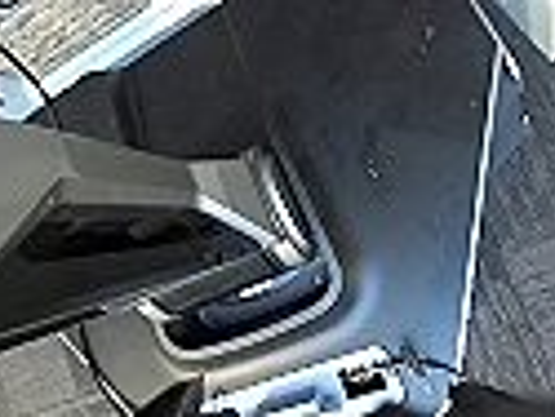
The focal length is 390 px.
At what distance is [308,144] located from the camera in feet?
1.39

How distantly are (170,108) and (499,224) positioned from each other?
535mm

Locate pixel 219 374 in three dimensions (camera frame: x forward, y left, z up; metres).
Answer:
(0.419, 0.063, -0.182)

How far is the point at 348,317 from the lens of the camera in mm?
387

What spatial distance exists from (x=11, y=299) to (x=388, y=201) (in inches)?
13.16

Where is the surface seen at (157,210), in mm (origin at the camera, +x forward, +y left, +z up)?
(235, 73, -1)

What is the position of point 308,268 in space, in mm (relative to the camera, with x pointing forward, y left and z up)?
(447, -36, -69)

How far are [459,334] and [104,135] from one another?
1.583ft

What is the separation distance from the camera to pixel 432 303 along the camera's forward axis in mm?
366

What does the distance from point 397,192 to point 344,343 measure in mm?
159

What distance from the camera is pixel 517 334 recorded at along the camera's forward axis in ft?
2.02

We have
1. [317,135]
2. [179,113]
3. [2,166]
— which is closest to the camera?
[2,166]

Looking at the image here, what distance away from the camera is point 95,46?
0.75 metres

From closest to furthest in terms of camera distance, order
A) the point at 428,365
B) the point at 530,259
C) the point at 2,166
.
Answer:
the point at 2,166 < the point at 428,365 < the point at 530,259

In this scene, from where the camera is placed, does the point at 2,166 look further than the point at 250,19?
No

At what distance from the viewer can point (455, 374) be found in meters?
0.35

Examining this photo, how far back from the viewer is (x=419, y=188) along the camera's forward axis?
1.254 feet

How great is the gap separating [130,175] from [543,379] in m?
0.69

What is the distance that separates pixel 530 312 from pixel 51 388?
1.00m

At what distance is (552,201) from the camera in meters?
0.61

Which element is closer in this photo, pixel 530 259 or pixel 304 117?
pixel 304 117

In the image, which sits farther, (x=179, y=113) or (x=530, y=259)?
(x=530, y=259)

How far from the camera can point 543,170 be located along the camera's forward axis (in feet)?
2.00
